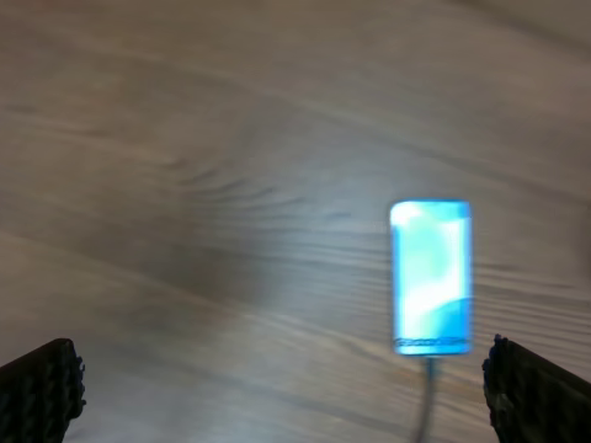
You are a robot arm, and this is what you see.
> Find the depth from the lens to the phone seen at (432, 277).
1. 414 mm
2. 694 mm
1.
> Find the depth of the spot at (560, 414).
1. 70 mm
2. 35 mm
1.
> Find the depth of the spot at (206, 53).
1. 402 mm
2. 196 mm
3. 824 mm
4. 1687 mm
1.
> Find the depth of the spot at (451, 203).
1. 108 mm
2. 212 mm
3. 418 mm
3.
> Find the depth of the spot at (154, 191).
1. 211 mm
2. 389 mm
2.
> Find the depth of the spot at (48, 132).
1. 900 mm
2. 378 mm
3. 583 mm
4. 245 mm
2.
